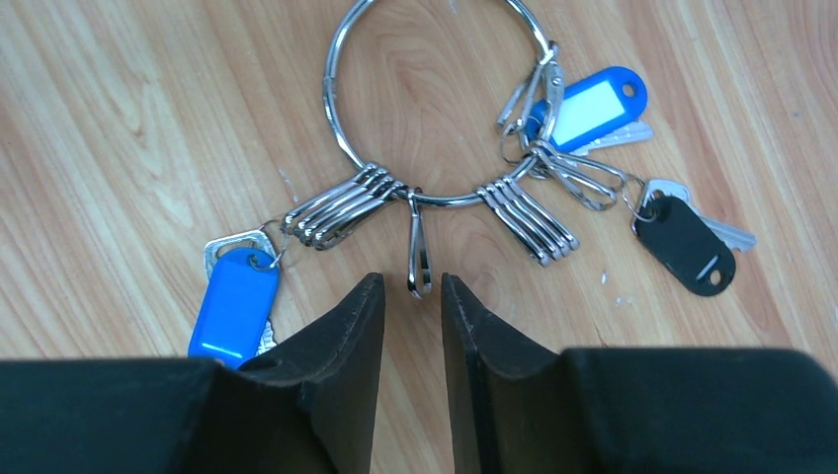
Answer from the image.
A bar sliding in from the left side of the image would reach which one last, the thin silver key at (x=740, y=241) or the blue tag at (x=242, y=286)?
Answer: the thin silver key
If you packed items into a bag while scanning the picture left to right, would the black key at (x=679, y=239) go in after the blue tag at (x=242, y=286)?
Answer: yes
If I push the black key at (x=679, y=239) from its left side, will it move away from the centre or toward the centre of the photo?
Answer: away from the centre
